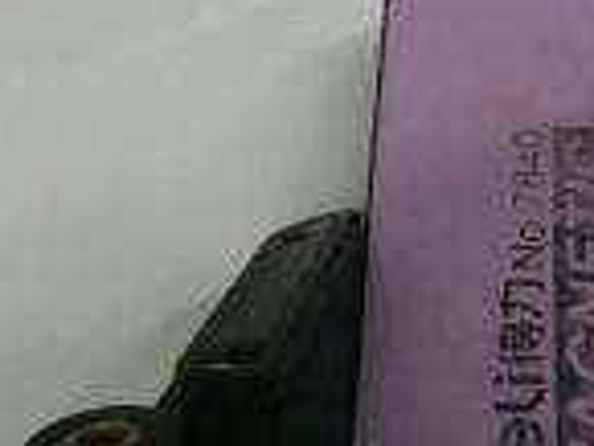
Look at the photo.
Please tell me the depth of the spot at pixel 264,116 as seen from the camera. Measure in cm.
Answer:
~14.9 centimeters
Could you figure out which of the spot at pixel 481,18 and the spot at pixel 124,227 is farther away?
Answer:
the spot at pixel 124,227
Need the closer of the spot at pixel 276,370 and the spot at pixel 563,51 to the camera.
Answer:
the spot at pixel 276,370
